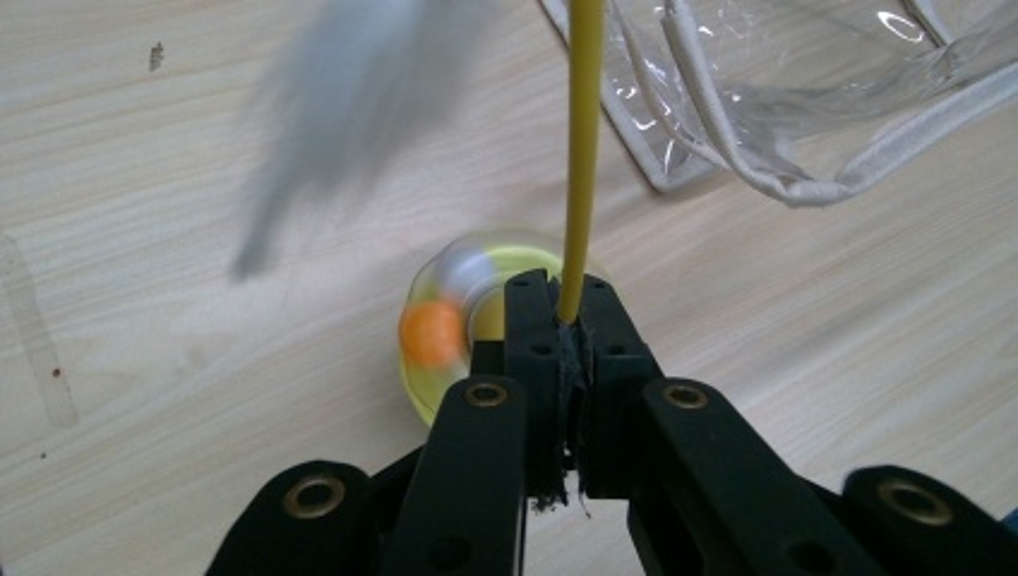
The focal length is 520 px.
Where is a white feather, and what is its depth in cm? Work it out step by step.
Position in the image: (361, 87)
Opposite edges: (291, 49), (384, 162)
Apparent size = √((384 − 291)² + (162 − 49)²) = 146 px
Real size ≈ 7.7 cm
Depth = focal length × real size / apparent size = 520 × 7.7 / 146 = 27.4 cm
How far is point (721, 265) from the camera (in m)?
0.28
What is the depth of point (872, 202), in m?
0.30
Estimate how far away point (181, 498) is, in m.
0.21
